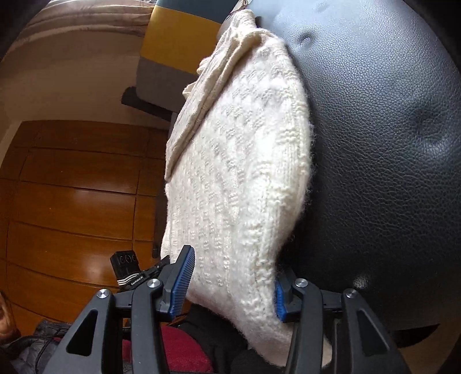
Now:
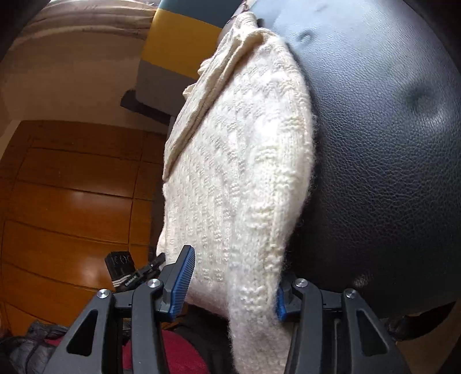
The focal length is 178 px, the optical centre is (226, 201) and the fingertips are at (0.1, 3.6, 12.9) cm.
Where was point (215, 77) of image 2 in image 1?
[214, 78]
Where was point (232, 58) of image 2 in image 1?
[230, 60]
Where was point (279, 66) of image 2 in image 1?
[278, 71]
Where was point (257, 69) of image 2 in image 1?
[255, 73]
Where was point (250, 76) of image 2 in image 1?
[248, 80]
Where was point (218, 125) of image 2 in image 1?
[218, 130]
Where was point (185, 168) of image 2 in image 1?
[186, 170]
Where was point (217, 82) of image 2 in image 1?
[216, 84]
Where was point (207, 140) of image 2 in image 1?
[207, 145]
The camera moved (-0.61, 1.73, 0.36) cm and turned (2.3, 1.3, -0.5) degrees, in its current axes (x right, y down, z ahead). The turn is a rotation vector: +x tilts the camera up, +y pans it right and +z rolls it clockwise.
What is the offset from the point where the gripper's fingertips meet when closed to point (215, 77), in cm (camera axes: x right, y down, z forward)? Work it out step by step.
Same point in image 1: (214, 78)
Lens distortion: too large to triangulate
Estimated depth ~ 23.6 cm
Right of the camera ~ -1.9 cm
Down from the camera ~ -20.1 cm
Offset = (right, down, depth) - fingertips = (-1.9, -20.1, 23.6) - (0.1, 3.6, 12.9) = (-2.0, -23.7, 10.7) cm
If I closed now, would that point be between the fingertips? no
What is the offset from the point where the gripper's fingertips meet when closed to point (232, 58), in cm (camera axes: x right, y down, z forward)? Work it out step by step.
Same point in image 1: (230, 60)
Lens distortion: too large to triangulate
Estimated depth ~ 19.8 cm
Right of the camera ~ 0.8 cm
Down from the camera ~ -21.0 cm
Offset = (right, down, depth) - fingertips = (0.8, -21.0, 19.8) - (0.1, 3.6, 12.9) = (0.7, -24.6, 6.9) cm
If I closed now, would that point be between the fingertips? no
